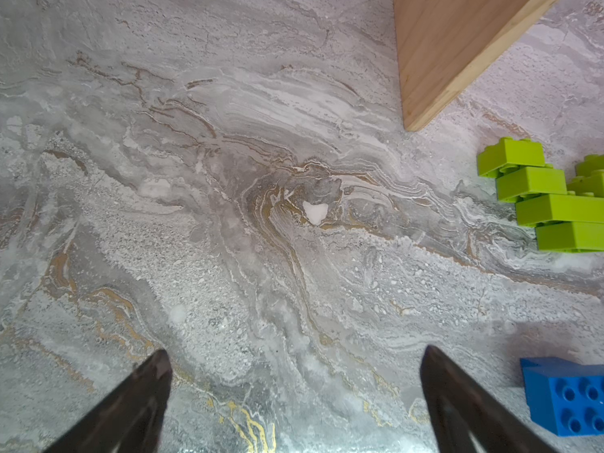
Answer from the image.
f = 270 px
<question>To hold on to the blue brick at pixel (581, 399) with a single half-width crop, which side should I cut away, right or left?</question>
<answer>left</answer>
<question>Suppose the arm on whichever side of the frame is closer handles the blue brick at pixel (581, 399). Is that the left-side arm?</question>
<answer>no</answer>
